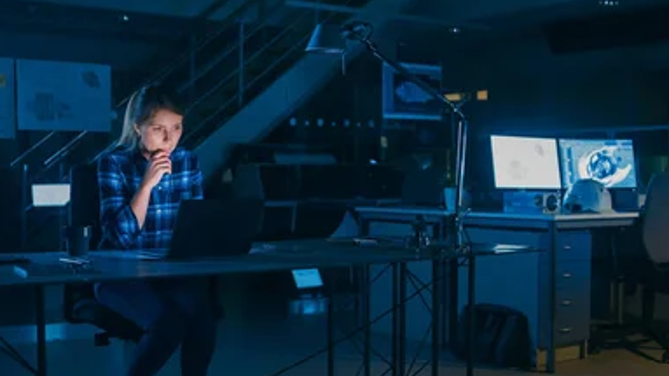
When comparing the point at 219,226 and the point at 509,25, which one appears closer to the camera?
the point at 219,226

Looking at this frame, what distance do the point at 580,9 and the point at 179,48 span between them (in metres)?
4.13

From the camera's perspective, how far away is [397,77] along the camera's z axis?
9.65 m

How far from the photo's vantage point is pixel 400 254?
2.97 meters

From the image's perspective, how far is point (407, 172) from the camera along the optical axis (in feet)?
28.0

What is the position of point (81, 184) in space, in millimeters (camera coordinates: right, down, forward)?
(-910, -13, 3223)

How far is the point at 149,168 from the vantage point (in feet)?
10.2

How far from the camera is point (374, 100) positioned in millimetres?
10011

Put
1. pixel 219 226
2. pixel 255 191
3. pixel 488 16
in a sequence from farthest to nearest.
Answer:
pixel 488 16 > pixel 255 191 > pixel 219 226

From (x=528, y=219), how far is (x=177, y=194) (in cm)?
199

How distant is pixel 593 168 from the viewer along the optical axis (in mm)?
5302

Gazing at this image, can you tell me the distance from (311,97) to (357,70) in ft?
4.18

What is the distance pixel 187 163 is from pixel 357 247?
28.7 inches

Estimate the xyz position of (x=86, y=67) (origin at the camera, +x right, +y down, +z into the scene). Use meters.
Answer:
(-1.97, -0.95, 7.14)

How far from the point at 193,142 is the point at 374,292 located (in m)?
2.91

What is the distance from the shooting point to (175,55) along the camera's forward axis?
9716 millimetres

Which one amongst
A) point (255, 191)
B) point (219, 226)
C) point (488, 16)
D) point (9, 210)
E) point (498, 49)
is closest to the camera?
point (219, 226)

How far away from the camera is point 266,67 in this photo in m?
8.48

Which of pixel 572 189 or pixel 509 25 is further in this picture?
pixel 509 25

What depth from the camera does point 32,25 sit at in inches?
350

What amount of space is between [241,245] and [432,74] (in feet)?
24.0

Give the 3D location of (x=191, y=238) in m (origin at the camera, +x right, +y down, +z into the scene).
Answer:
(-0.43, 0.15, 2.72)
